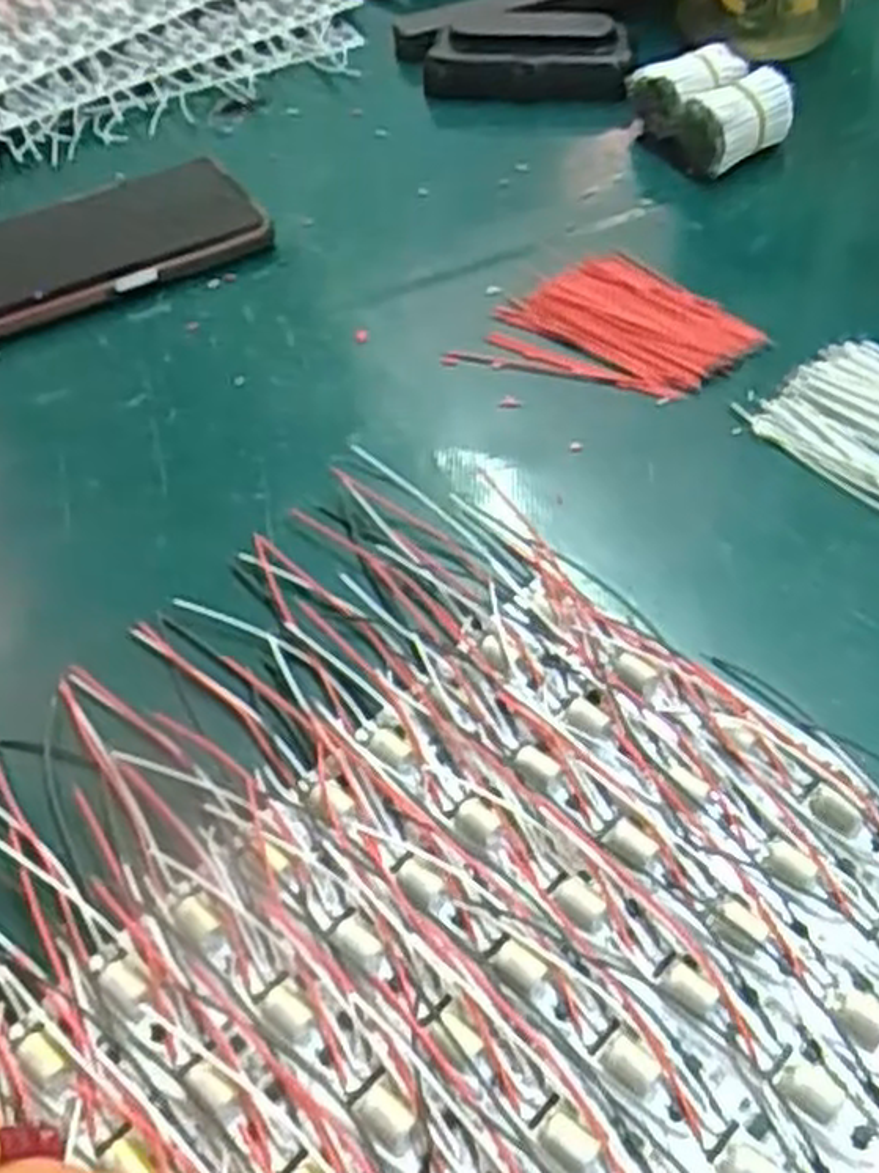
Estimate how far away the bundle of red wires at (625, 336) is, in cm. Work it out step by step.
Edges: (443, 359), (767, 341)
Actual span ≈ 12.9 cm
Apparent span = √((767 − 443)² + (359 − 341)²) = 324 px
Focal length ≈ 1130 px
Distance from the camera = focal length × actual span / apparent span = 1130 × 12.9 / 324 = 45.0 cm
